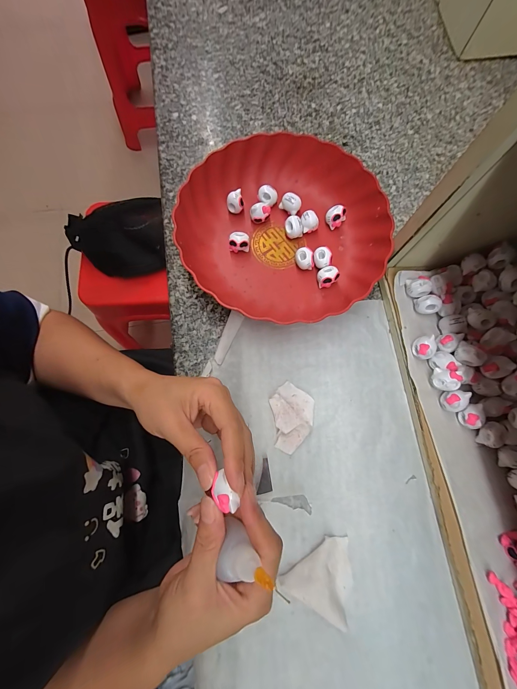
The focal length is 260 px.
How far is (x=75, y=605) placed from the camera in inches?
7.30

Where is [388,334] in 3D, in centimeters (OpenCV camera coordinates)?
(15.6, -1.1, 32.4)

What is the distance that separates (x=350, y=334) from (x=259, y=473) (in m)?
0.19

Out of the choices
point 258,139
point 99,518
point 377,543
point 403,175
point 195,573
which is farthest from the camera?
point 403,175

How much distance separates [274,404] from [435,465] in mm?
174

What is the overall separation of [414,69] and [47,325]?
66.6 centimetres

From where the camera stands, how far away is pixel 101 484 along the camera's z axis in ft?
0.76

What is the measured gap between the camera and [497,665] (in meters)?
0.23

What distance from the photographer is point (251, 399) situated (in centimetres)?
29.4

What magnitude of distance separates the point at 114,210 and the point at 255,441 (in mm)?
547

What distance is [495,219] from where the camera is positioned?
10.94 inches

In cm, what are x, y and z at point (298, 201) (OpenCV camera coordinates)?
(5.0, -18.2, 34.5)

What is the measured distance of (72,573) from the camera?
0.19 m

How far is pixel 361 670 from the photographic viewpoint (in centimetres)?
23.6

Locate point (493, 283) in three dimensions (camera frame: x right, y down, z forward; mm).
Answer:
(247, -63, 288)

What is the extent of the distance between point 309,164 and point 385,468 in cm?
38.1

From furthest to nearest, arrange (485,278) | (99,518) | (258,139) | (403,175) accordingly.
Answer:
(403,175), (258,139), (485,278), (99,518)

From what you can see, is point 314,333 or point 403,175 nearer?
point 314,333

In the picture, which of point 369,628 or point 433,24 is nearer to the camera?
point 369,628

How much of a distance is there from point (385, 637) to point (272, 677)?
11.1cm

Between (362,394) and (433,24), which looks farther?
(433,24)

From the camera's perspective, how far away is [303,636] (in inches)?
9.45

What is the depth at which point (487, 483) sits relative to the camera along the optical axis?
27.1cm
